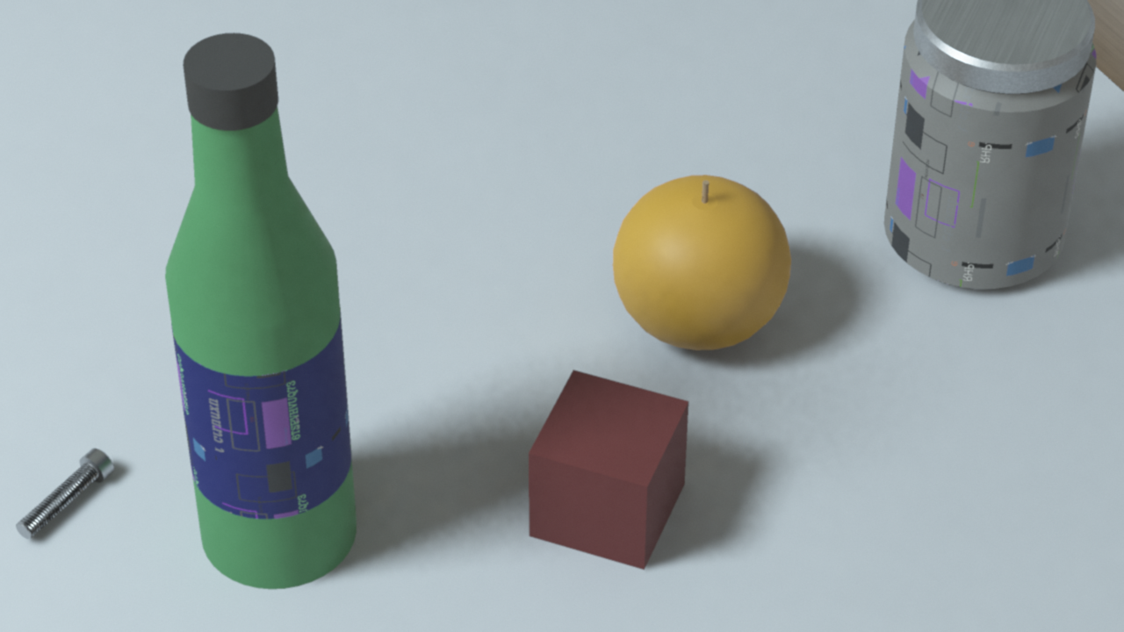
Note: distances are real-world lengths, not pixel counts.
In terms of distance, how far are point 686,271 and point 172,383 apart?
0.215m

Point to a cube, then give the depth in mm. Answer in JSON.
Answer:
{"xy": [608, 469], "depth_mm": 1003}

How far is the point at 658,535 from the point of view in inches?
40.85

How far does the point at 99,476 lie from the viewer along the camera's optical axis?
1.056m

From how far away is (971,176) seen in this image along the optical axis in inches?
42.96

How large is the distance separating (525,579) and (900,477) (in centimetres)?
15.6

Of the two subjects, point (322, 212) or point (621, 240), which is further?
point (322, 212)

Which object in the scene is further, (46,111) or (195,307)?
(46,111)

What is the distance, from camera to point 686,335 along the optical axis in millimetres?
1084

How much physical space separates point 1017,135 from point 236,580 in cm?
35.3

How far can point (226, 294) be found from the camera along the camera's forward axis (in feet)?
3.022

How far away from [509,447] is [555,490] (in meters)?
0.062

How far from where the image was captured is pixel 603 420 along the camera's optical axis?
102.1 centimetres

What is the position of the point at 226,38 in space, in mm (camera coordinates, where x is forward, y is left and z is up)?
(891, 110, 92)

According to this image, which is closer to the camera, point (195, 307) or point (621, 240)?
point (195, 307)

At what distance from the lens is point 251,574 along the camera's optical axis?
1.018 metres

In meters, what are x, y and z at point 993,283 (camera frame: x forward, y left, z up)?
(1.130, -0.180, 0.014)

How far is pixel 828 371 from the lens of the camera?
1.106 metres

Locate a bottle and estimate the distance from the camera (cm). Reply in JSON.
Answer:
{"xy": [257, 335], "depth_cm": 92.8}
